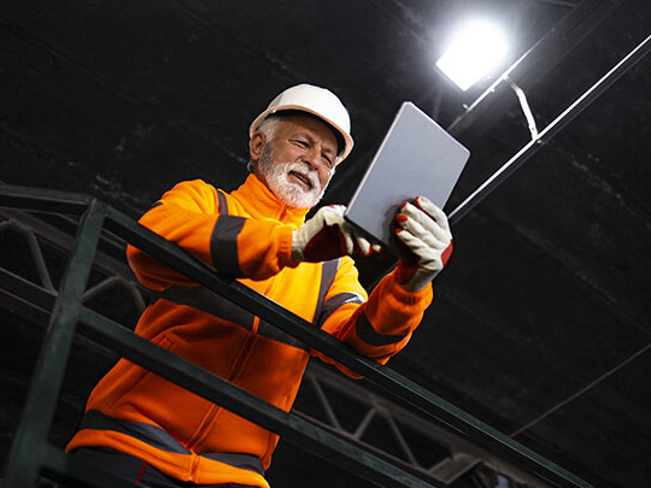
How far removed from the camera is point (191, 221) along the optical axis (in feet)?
6.55

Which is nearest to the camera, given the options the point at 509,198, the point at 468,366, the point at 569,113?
the point at 569,113

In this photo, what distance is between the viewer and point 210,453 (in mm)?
1986

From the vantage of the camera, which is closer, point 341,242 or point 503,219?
point 341,242

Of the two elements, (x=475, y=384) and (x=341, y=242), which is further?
(x=475, y=384)

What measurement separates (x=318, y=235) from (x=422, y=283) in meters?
0.31

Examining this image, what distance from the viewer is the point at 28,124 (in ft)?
17.8

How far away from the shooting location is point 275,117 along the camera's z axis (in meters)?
2.77

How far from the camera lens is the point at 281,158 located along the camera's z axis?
2613mm

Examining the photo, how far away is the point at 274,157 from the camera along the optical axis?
8.63ft

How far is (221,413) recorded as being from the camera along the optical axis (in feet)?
6.65

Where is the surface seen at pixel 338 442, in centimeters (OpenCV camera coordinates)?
(3, 42, 165)

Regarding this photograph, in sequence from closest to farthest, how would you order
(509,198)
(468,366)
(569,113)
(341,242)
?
(341,242) < (569,113) < (509,198) < (468,366)

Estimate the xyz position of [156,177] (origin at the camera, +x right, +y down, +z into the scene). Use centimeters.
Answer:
(-123, -48, 571)

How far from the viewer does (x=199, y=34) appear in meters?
4.93

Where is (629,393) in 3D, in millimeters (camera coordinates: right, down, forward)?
(2607, 1280, 6725)

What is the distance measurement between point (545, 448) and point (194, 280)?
6.24 metres

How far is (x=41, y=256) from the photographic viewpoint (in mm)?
5758

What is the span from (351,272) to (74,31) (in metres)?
3.24

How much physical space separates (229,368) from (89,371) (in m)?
5.13

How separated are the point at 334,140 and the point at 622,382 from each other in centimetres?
487

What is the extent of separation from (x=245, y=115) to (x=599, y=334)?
3.33m

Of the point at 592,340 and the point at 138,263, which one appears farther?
the point at 592,340
